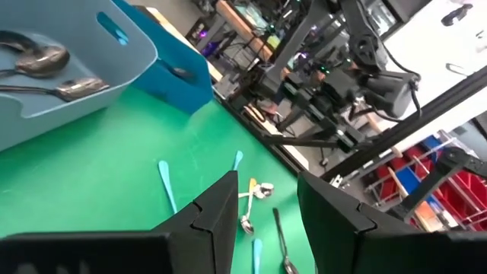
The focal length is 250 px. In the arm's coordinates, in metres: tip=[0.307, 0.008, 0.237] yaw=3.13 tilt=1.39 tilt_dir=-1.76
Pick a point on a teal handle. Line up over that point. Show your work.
Teal handle: pixel (257, 242)
Going straight down, the gripper lands: below the picture
Error right in the picture ~ 0.239 m
Error up in the picture ~ 0.187 m
Picture right, in the arm's axes = (cos(yaw), sin(yaw)) = (cos(3.13), sin(3.13)) = (-1.000, 0.012)
Picture up, in the arm's axes = (-sin(yaw), cos(yaw)) = (-0.012, -1.000)
Move = error right * picture right + error up * picture up = 0.239 * (-1.000, 0.012) + 0.187 * (-0.012, -1.000) = (-0.241, -0.184) m
Target = tip + move = (0.307, 0.008) + (-0.241, -0.184) = (0.066, -0.176) m
Distance to move = sqrt((-0.241)**2 + (-0.184)**2) = 0.303 m
Lined up before the move (within 0.02 m)? 0.303 >= 0.02, so no
